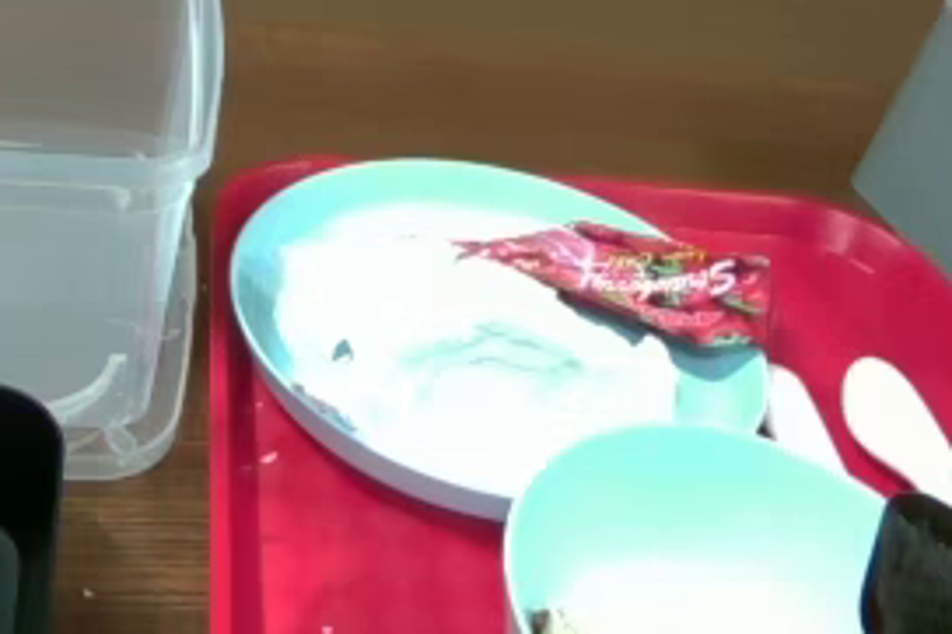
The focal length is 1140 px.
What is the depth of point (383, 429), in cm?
34.7
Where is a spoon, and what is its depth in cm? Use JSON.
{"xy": [887, 411], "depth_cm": 38.5}
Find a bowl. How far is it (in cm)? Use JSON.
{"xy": [677, 520], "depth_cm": 31.0}
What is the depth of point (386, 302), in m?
0.41
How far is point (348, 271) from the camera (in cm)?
41.9
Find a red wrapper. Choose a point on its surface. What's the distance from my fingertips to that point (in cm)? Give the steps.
Where the fingertips would meet: at (313, 553), depth ≈ 9.5 cm
Red wrapper: at (691, 292), depth ≈ 40.8 cm
Forward = object depth − fingertip depth = 40.8 − 9.5 = 31.3 cm
Right of the fingertips ≈ 13.3 cm
Down from the fingertips ≈ 1.7 cm
Straight-line distance = √(forward² + right² + down²) = √(31.3² + 13.3² + 1.7²) = 34.1 cm
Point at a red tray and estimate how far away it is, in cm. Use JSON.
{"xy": [358, 572], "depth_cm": 30.7}
